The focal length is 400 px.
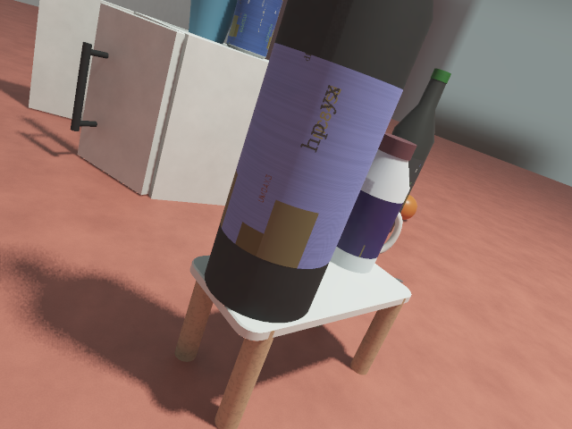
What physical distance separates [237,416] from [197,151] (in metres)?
0.379

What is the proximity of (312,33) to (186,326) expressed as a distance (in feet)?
0.723

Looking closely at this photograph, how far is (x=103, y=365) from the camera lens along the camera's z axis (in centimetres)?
28.1

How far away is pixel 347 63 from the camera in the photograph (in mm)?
188

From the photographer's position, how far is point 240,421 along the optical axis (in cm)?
27.8

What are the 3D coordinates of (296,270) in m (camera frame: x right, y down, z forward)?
(0.006, 0.032, 0.231)

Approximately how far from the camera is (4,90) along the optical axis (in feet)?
2.561

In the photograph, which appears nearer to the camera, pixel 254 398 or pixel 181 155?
pixel 254 398

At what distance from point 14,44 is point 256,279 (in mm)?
1429

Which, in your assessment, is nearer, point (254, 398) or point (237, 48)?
point (254, 398)

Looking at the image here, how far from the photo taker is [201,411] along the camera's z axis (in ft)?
0.900

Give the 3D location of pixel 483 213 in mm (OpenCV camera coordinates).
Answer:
(631, -4, 1281)

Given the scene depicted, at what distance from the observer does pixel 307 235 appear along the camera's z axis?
0.222 m

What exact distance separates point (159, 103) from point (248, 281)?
35.5 cm

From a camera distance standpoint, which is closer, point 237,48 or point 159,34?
point 159,34

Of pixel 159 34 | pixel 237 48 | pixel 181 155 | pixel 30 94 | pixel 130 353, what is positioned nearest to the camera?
pixel 130 353

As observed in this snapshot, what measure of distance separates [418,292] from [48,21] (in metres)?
0.746

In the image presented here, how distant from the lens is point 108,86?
548 mm

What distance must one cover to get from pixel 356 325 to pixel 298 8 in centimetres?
33.5

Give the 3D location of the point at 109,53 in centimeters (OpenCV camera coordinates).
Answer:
(-23.7, -21.7, 53.7)

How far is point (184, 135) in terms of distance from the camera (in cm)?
53.7

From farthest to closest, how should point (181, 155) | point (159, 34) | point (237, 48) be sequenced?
point (237, 48) → point (181, 155) → point (159, 34)

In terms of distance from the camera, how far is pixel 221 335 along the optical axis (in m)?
0.350
